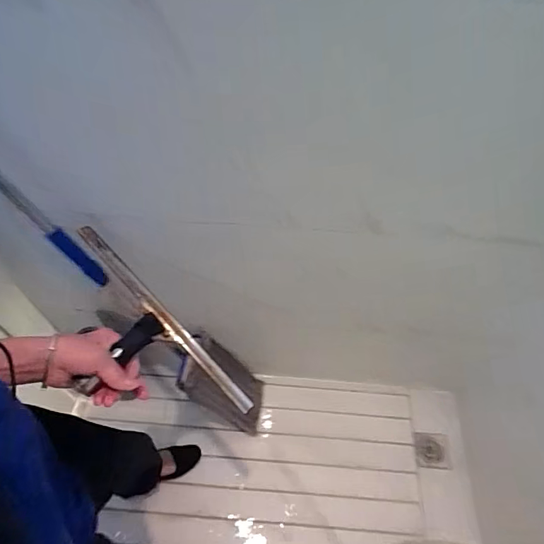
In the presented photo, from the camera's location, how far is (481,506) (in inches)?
40.96

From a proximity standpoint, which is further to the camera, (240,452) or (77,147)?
(240,452)

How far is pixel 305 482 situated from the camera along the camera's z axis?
1165 millimetres

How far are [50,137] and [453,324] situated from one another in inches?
35.86

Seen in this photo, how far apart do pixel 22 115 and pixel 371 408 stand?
1.139 metres

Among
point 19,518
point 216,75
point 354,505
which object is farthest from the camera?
point 354,505

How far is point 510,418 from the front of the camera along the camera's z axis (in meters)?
1.060

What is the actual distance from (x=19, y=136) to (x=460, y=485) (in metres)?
1.274

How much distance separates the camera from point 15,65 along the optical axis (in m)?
0.553

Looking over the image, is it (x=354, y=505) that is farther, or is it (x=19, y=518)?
(x=354, y=505)

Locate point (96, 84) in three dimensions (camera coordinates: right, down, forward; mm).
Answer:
(-241, -258, 573)

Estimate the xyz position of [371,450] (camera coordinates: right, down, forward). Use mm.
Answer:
(290, 522, 1214)

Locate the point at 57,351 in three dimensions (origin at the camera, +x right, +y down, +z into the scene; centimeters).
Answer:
(-23.8, 8.9, 46.2)

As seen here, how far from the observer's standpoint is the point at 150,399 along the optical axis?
1.243 meters

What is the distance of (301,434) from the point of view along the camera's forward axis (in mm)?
1233

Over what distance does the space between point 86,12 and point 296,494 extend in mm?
1165

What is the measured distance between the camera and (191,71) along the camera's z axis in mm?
548

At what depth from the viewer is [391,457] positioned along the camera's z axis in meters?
1.205

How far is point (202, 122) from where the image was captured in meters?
0.633

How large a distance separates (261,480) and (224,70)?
1.048 m

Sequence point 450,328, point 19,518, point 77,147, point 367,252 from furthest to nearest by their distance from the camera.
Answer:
point 450,328, point 367,252, point 77,147, point 19,518

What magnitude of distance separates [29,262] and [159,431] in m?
0.627

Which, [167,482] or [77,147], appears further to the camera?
[167,482]
